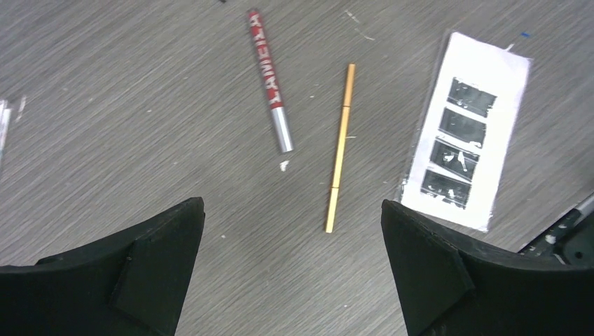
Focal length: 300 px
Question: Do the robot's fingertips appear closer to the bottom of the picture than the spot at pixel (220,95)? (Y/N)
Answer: Y.

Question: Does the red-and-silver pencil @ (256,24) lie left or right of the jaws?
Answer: left

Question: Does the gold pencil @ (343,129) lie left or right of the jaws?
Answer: right

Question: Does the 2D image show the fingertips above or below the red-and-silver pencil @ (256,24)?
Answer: Below.

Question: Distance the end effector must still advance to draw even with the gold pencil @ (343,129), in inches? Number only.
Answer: 4.7

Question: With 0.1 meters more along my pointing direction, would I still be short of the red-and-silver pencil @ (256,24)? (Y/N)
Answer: Y.

